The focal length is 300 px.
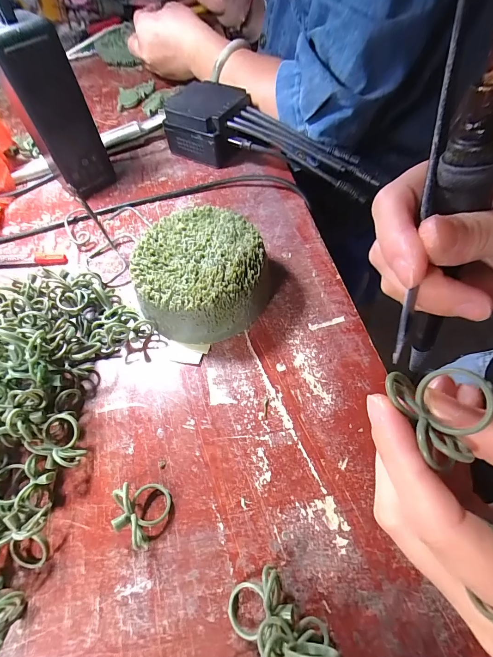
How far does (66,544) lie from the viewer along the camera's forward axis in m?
0.159

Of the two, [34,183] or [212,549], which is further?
[34,183]

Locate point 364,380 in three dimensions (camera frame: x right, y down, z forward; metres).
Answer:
(0.082, 0.039, 0.209)

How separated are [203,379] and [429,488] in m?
0.153

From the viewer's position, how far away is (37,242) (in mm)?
306

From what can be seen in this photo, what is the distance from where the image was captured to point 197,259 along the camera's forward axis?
22.0 cm

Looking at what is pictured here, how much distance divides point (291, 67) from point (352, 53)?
0.067 metres

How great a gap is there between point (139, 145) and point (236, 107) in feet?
0.447

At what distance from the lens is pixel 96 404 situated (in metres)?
0.207

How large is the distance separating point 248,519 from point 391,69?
405 millimetres

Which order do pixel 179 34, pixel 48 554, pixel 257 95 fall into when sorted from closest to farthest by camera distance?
1. pixel 48 554
2. pixel 257 95
3. pixel 179 34

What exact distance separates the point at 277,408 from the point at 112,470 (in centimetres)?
11.5

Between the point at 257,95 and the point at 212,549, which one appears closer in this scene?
the point at 212,549

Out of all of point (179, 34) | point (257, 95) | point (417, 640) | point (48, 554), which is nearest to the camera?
point (417, 640)

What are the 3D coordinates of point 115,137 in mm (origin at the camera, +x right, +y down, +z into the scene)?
(-158, -224, 373)

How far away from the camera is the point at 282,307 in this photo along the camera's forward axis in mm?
247

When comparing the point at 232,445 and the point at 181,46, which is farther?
the point at 181,46

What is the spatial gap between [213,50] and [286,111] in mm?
145

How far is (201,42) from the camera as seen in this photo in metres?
0.396

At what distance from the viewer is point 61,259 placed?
0.931 feet

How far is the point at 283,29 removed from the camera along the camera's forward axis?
1.477ft

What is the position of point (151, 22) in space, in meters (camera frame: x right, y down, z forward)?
(-0.120, -0.375, 0.400)

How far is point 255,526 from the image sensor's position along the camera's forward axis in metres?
0.161
